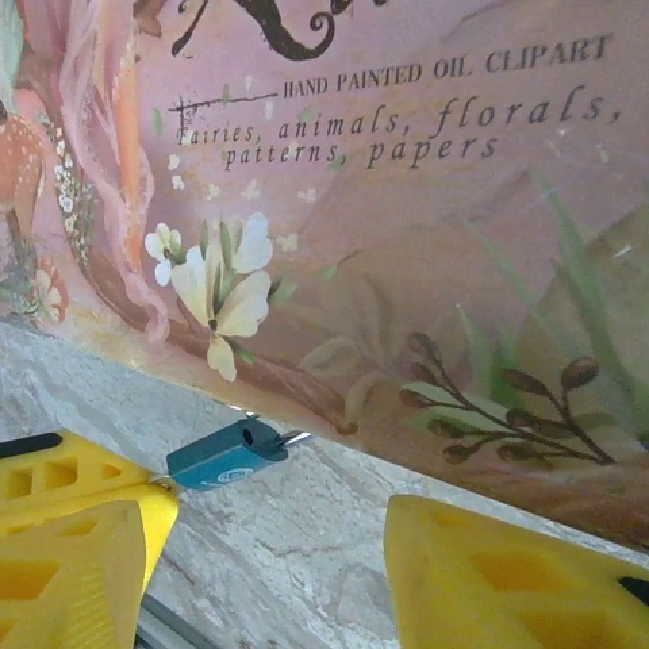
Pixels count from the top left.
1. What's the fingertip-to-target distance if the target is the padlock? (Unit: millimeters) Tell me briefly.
Right now, the padlock is 38 millimeters from the gripper tips.
